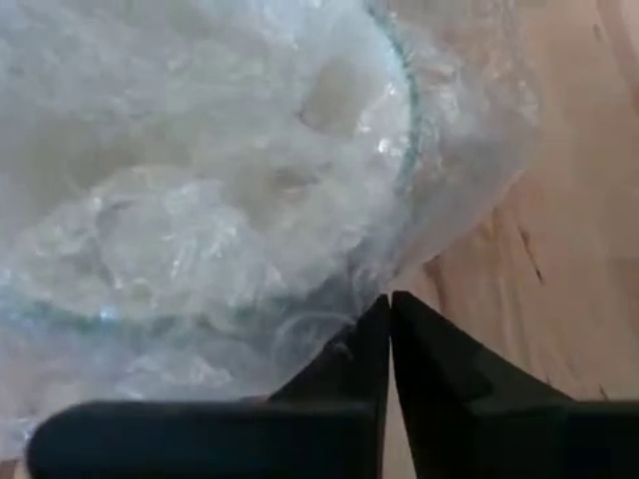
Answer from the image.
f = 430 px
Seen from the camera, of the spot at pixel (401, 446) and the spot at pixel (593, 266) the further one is the spot at pixel (593, 266).
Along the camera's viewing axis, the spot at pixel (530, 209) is 18.5 centimetres out.
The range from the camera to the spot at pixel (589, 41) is 24.3 centimetres.
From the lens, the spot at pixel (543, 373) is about 14.9 centimetres away.
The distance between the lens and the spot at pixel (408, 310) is 9.0 centimetres.
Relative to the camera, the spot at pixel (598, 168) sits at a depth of 19.8 centimetres.
